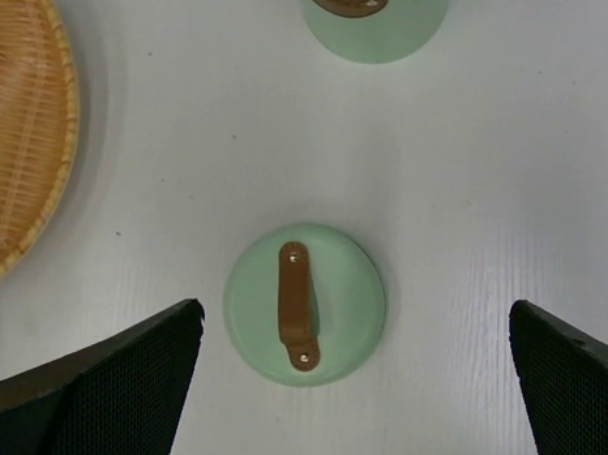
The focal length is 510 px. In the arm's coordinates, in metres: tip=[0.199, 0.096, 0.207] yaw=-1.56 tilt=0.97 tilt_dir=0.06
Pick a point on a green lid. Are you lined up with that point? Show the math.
Green lid: at (347, 291)
Spot straight below the gripper: (370, 294)
Error right in the picture ~ -0.015 m
Error up in the picture ~ 0.002 m
Picture right, in the arm's axes = (cos(yaw), sin(yaw)) = (cos(-1.56), sin(-1.56)) = (0.011, -1.000)
Picture up, in the arm's axes = (-sin(yaw), cos(yaw)) = (1.000, 0.011)
Move = error right * picture right + error up * picture up = -0.015 * (0.011, -1.000) + 0.002 * (1.000, 0.011) = (0.002, 0.015) m
New position = tip + move = (0.199, 0.096) + (0.002, 0.015) = (0.201, 0.111) m
Distance to move = sqrt(0.002**2 + 0.015**2) = 0.015 m
Lined up (within 0.02 m)? 0.015 < 0.02, so yes
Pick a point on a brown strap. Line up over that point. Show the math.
Brown strap: at (295, 326)
Spot straight below the gripper: (370, 294)
Error right in the picture ~ -0.044 m
Error up in the picture ~ -0.019 m
Picture right, in the arm's axes = (cos(yaw), sin(yaw)) = (cos(-1.56), sin(-1.56)) = (0.011, -1.000)
Picture up, in the arm's axes = (-sin(yaw), cos(yaw)) = (1.000, 0.011)
Move = error right * picture right + error up * picture up = -0.044 * (0.011, -1.000) + (-0.019) * (1.000, 0.011) = (-0.019, 0.044) m
New position = tip + move = (0.199, 0.096) + (-0.019, 0.044) = (0.180, 0.140) m
Distance to move = sqrt((-0.019)**2 + 0.044**2) = 0.048 m
Already lined up (within 0.02 m)? 0.048 >= 0.02, so no
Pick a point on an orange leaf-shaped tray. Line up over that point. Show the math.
Orange leaf-shaped tray: at (12, 82)
Spot straight below the gripper: (370, 294)
Error right in the picture ~ -0.259 m
Error up in the picture ~ 0.148 m
Picture right, in the arm's axes = (cos(yaw), sin(yaw)) = (cos(-1.56), sin(-1.56)) = (0.011, -1.000)
Picture up, in the arm's axes = (-sin(yaw), cos(yaw)) = (1.000, 0.011)
Move = error right * picture right + error up * picture up = -0.259 * (0.011, -1.000) + 0.148 * (1.000, 0.011) = (0.145, 0.261) m
New position = tip + move = (0.199, 0.096) + (0.145, 0.261) = (0.344, 0.357) m
Distance to move = sqrt(0.145**2 + 0.261**2) = 0.299 m
Already lined up (within 0.02 m)? 0.299 >= 0.02, so no
